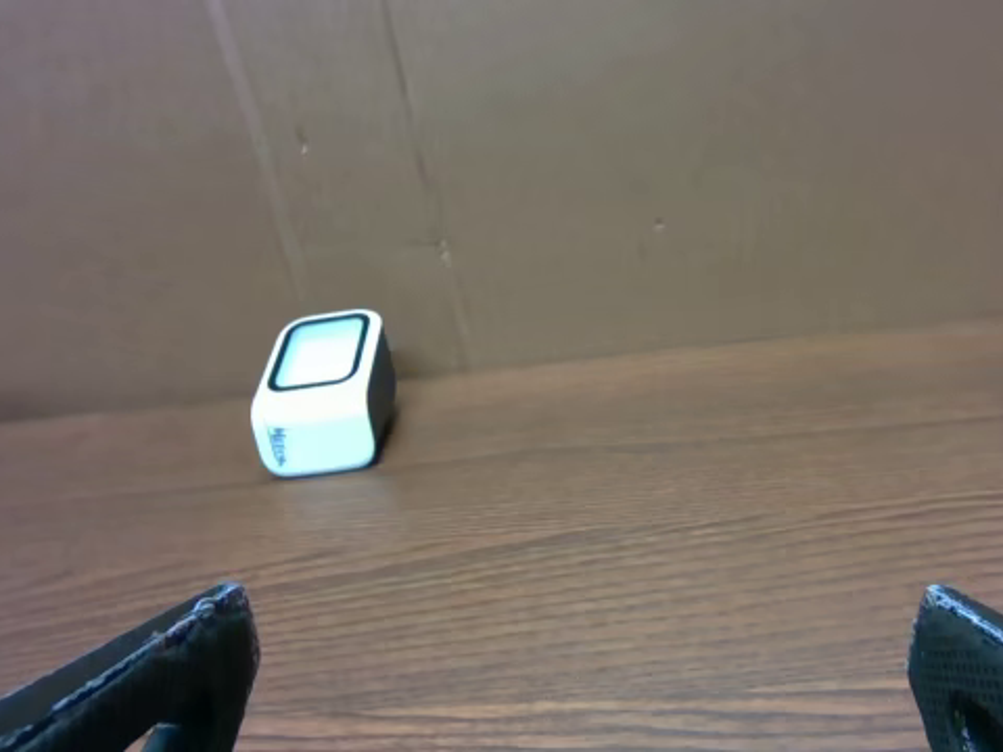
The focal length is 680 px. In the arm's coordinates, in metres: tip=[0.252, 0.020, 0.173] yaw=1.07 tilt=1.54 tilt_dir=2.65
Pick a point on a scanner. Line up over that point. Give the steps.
Scanner: pixel (324, 393)
Going straight down, the gripper lands: below the image
Gap right in the image ≈ -0.215 m
Gap up in the image ≈ 0.372 m
Image right, in the arm's axes = (cos(yaw), sin(yaw)) = (cos(1.07), sin(1.07)) = (0.480, 0.877)
Image up, in the arm's axes = (-sin(yaw), cos(yaw)) = (-0.877, 0.480)
Move = gap right · image right + gap up · image up = -0.215 · (0.480, 0.877) + 0.372 · (-0.877, 0.480) = (-0.429, -0.010) m
Goal = tip + move = (0.252, 0.020) + (-0.429, -0.010) = (-0.177, 0.010) m
Distance to move = √((-0.429)² + (-0.010)²) = 0.429 m
Lined up to begin with (within 0.02 m)? 0.429 ≥ 0.02, so no
